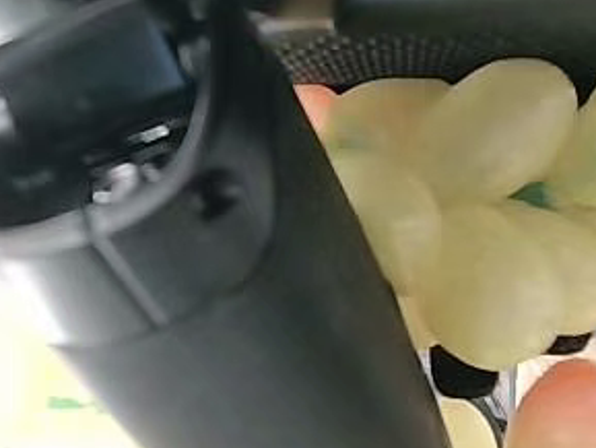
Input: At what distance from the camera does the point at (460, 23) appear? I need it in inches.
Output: Approximately 2.6 inches.
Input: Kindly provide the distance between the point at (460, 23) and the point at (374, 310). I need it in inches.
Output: Close to 1.3 inches.
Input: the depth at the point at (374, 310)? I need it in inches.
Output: Close to 2.6 inches.
